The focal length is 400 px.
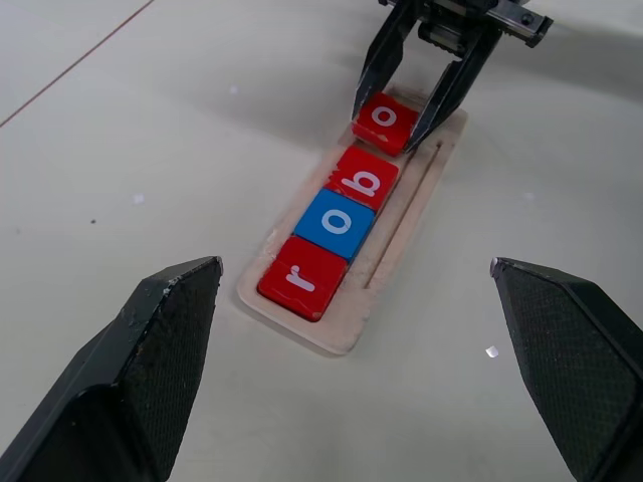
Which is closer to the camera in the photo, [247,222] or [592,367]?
[592,367]

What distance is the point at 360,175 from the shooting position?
207 millimetres

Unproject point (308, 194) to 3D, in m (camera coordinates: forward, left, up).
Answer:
(0.208, 0.007, 0.025)

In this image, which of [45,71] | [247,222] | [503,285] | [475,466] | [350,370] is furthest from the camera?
[45,71]

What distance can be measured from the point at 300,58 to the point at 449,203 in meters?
0.137

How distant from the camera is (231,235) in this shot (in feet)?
0.643

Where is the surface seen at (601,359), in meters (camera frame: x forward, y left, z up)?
(0.064, -0.045, -0.019)

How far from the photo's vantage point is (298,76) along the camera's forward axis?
9.87 inches

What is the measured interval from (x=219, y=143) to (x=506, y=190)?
16.3 cm

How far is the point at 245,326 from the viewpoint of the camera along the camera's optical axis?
17.6 cm

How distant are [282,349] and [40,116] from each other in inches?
7.59

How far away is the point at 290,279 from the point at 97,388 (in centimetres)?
12.4

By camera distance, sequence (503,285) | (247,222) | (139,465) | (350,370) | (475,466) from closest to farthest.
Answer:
1. (139,465)
2. (503,285)
3. (475,466)
4. (350,370)
5. (247,222)

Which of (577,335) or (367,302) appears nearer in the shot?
(577,335)

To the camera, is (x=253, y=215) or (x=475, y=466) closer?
(x=475, y=466)

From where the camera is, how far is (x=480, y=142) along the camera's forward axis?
0.236 meters

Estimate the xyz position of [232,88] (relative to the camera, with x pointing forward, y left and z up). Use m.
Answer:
(0.242, 0.055, 0.095)

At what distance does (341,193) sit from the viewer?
202mm

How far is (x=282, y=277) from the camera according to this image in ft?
0.584

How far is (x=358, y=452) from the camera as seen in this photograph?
0.154 meters

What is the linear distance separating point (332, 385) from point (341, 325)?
0.083 feet

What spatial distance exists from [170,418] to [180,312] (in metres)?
0.019

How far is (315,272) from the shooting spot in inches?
7.09
